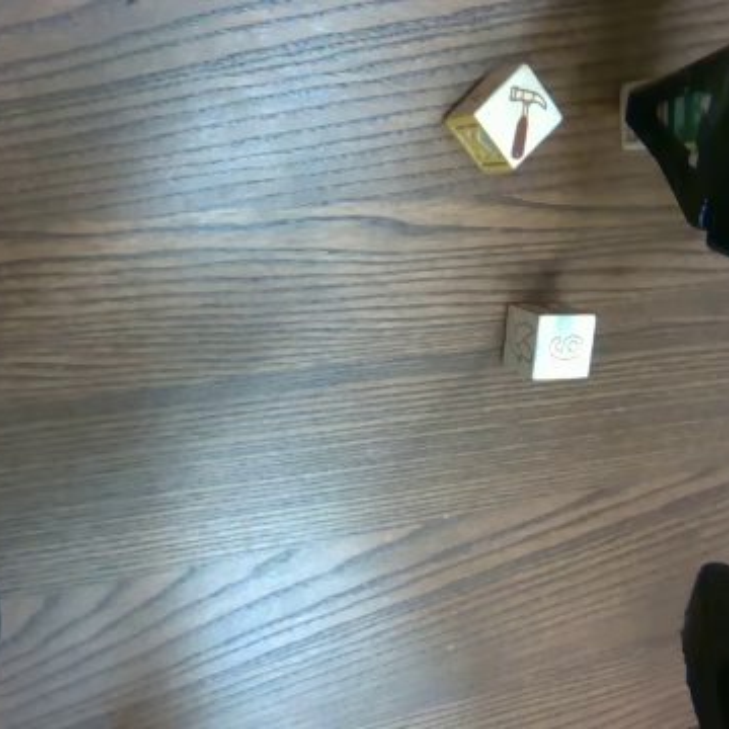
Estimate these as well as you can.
Prompt: Teleop check — nudging the hand 15 centimetres forward, would it still be short of the block located at (505, 118)? Return JSON.
Response: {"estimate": true}

Prompt: Figure out whether the block located at (505, 118) lies left or right of the hand. Return JSON.
Response: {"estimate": "right"}

Prompt: What vertical correction in the tool frame aligns the tool tip with the block located at (505, 118)? [centimeters] Return JSON. Count up as positive.
Response: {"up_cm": 4.5}

